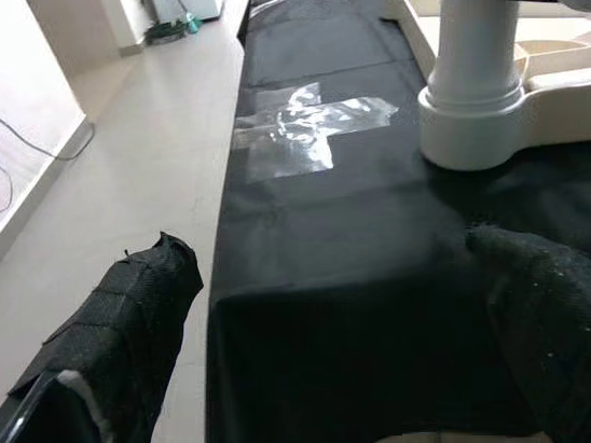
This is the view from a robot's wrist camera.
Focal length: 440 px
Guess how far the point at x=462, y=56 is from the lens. 21.9 centimetres
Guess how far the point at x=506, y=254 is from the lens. 8.8 centimetres
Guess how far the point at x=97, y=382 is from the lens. 6.3 centimetres
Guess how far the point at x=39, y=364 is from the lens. 6.2 centimetres
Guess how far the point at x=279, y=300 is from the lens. 20.5 centimetres
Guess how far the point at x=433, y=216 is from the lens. 23.0 centimetres
